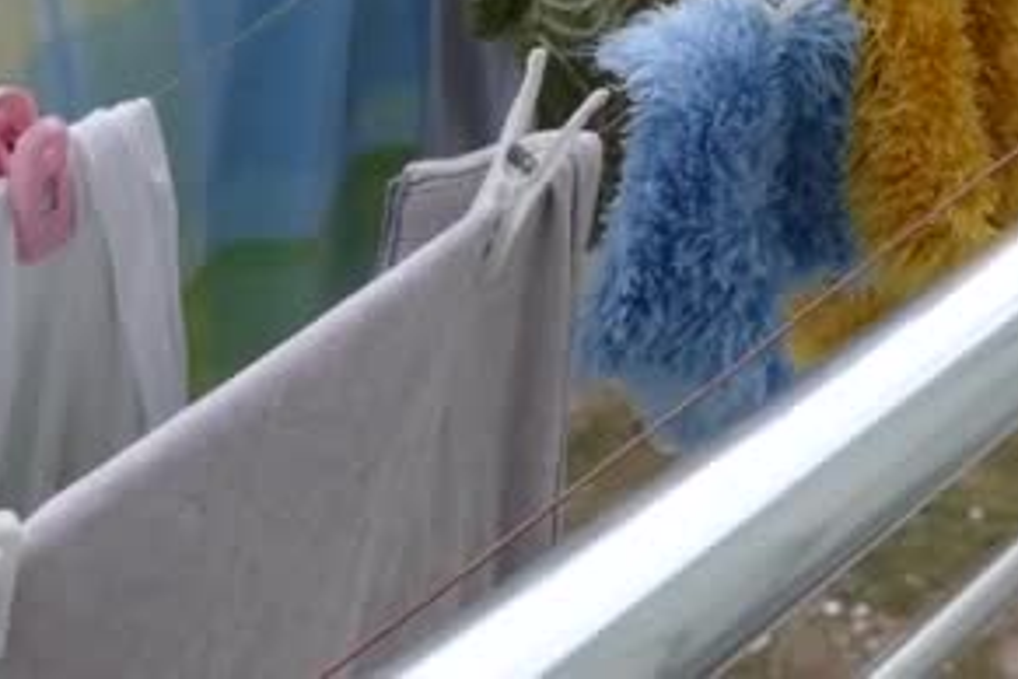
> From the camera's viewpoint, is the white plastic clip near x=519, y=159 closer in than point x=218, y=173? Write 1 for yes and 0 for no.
1
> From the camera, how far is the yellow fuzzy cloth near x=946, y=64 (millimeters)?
1525mm.
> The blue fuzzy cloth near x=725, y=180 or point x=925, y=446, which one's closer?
Point x=925, y=446.
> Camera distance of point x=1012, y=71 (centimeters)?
160.3cm.
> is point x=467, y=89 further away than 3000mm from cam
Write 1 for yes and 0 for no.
0
